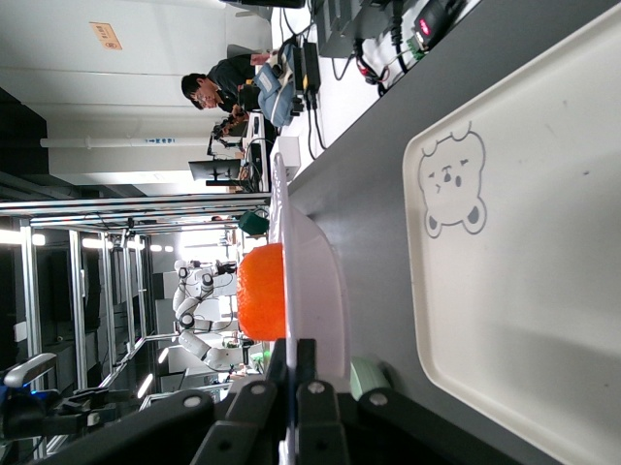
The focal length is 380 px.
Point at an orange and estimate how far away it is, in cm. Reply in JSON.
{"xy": [259, 270], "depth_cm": 21.5}
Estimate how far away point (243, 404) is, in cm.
11.1
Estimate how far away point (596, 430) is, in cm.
22.9
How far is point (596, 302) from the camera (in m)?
0.225
